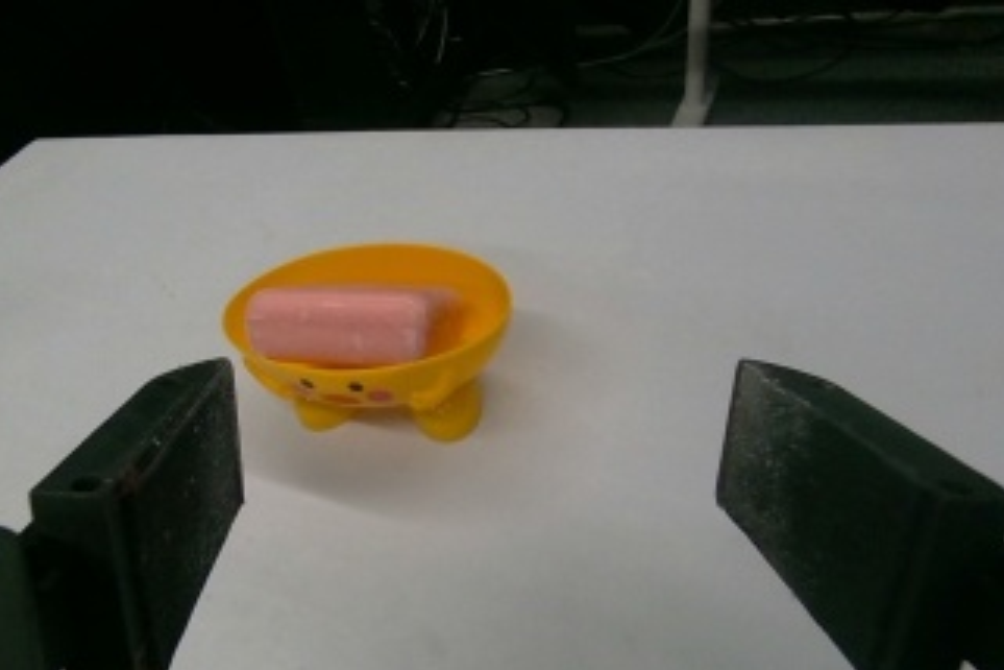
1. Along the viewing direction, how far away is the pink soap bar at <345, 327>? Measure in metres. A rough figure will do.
~0.25 metres.
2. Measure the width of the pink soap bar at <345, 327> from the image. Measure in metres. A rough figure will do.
~0.03 metres.
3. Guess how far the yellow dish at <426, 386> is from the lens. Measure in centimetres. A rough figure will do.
~26 centimetres.
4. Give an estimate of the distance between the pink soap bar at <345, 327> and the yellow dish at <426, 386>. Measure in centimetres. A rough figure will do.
~4 centimetres.
